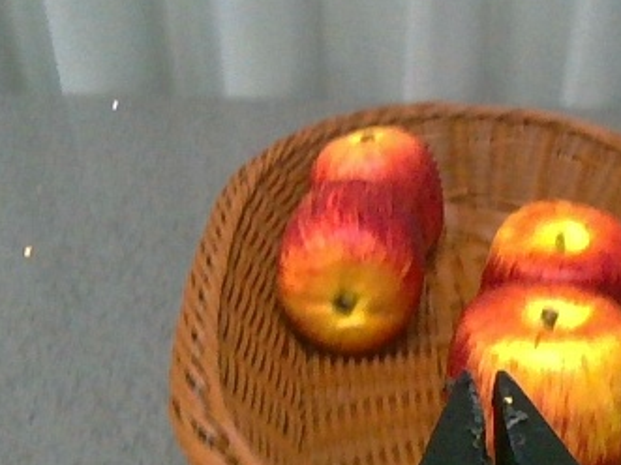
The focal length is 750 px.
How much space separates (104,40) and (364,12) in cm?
23.2

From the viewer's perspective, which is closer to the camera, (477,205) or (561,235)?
(561,235)

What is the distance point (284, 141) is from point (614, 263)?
7.59 inches

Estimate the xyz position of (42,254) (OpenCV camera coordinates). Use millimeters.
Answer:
(-152, 12, 450)

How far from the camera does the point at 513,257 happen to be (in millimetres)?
298

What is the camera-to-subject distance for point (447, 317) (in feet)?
1.184

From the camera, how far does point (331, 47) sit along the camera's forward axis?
69.0 cm

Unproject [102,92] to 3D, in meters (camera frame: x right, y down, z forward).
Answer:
(-0.186, -0.127, 0.703)

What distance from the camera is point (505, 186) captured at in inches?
17.29

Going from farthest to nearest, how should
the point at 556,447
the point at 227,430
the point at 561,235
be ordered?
the point at 561,235 > the point at 227,430 > the point at 556,447

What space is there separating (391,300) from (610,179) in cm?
16.5

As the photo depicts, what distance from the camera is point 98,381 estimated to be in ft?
1.143

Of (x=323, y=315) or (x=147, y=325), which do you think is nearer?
(x=323, y=315)

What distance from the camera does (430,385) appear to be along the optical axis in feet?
1.040

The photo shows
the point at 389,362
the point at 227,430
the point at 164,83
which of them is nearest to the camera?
the point at 227,430

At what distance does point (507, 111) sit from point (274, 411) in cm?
24.4

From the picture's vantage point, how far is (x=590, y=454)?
23.9 cm

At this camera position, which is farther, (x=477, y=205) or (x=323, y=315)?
(x=477, y=205)

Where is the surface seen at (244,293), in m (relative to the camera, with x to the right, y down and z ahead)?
(-0.026, 0.025, 0.317)

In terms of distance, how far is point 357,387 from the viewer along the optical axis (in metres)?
0.319

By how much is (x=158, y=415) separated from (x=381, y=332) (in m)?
0.100

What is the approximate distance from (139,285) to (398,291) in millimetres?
163

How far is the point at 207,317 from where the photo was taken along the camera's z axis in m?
0.274
